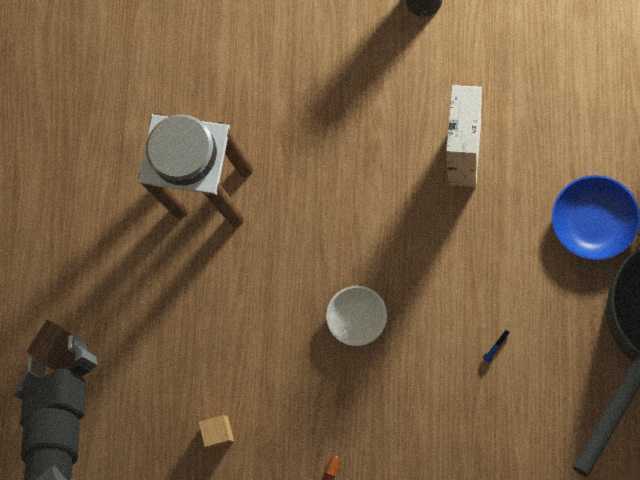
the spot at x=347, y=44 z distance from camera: 1.83 meters
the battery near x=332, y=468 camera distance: 1.69 meters
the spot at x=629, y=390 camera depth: 1.58 meters
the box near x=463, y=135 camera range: 1.60 meters
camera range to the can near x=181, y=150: 1.59 meters
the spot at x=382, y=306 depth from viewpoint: 1.72 meters
